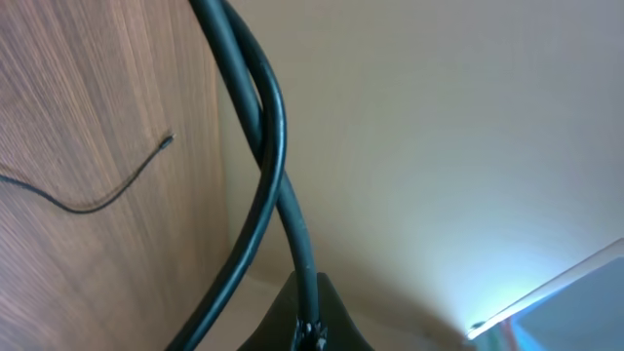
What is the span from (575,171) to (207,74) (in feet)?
1.91

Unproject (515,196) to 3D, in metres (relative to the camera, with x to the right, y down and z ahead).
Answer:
(0.347, 0.034, 0.536)

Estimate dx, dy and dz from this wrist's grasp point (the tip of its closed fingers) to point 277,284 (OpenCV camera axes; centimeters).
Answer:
(-10.5, 29.0, 85.2)

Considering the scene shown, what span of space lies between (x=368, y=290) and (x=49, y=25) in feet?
2.67

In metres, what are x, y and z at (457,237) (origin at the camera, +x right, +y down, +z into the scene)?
(0.293, 0.123, 0.636)

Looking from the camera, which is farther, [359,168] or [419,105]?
[359,168]

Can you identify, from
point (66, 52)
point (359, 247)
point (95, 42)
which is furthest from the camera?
point (359, 247)

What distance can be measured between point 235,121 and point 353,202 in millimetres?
278

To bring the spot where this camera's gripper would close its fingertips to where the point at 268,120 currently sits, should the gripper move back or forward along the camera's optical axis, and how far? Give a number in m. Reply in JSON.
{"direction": "back", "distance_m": 0.028}

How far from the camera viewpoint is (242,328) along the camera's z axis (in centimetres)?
86.1

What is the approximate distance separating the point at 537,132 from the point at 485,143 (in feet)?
0.23

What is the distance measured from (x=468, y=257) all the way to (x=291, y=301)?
69.9cm

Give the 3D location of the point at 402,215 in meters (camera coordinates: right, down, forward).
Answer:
(0.180, 0.080, 0.635)

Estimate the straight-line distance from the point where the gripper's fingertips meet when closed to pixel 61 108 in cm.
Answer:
28.0

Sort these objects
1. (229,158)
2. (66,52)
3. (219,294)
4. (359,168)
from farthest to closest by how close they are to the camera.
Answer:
(229,158)
(359,168)
(66,52)
(219,294)

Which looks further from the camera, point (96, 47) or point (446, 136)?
point (446, 136)

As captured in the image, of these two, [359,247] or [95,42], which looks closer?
[95,42]

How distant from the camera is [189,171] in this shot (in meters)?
0.52

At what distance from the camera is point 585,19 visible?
35.3 cm

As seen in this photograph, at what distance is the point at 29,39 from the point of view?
8.67 inches

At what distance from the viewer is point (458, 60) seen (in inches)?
16.38

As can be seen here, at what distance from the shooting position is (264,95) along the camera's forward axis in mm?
66

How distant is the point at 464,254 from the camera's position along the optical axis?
66.6 cm

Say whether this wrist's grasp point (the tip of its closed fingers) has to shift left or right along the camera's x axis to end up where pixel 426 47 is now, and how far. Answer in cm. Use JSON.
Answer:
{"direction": "right", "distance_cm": 15.1}

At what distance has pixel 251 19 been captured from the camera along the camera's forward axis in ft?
1.46

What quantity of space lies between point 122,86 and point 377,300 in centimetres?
78.9

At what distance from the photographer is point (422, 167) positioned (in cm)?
54.4
